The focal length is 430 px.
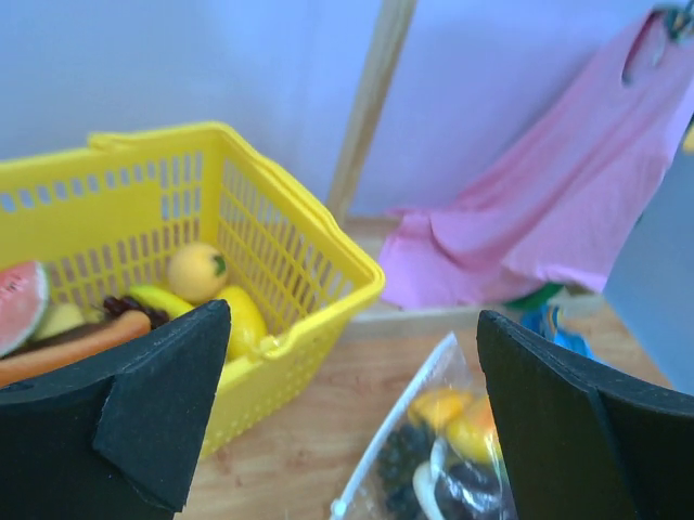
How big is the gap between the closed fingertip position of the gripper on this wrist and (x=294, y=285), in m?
0.370

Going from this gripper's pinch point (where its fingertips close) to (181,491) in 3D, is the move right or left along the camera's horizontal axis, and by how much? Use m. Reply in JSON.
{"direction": "left", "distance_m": 0.045}

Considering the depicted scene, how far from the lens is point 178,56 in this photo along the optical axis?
1.860 ft

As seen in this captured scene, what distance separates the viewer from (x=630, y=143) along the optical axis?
46.3 centimetres

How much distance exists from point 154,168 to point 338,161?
0.227 m

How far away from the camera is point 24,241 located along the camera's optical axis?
17.82 inches

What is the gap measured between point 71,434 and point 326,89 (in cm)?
65.5

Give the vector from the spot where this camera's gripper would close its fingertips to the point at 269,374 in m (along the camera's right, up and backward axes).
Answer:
(-0.078, -0.085, -0.246)

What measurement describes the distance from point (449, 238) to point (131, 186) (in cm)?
54.0

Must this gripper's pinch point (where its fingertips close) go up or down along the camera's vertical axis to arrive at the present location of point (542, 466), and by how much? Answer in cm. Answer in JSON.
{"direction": "down", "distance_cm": 2.8}

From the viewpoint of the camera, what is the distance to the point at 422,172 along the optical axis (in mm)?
818

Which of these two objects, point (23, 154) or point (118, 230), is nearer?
point (118, 230)

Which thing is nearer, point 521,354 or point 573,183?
point 521,354

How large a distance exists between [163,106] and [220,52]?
0.117 metres

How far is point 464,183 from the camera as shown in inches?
34.11

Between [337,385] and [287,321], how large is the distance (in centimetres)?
12.5

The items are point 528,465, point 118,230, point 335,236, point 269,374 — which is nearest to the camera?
point 528,465

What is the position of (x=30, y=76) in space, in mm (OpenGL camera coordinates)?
(-417, 242, -541)

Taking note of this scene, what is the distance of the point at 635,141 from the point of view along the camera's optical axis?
1.494ft

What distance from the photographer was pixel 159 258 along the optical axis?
589mm

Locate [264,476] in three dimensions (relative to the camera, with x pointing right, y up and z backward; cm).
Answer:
(-10.4, -24.6, -48.6)

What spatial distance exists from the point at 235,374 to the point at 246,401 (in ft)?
0.362

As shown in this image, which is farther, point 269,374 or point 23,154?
point 23,154

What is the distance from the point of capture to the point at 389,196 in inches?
33.18

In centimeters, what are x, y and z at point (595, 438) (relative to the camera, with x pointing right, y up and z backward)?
(4.4, -3.2, -7.6)

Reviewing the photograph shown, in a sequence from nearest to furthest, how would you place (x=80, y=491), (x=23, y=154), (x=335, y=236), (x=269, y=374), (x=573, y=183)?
1. (x=80, y=491)
2. (x=269, y=374)
3. (x=335, y=236)
4. (x=573, y=183)
5. (x=23, y=154)

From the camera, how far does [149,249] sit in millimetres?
570
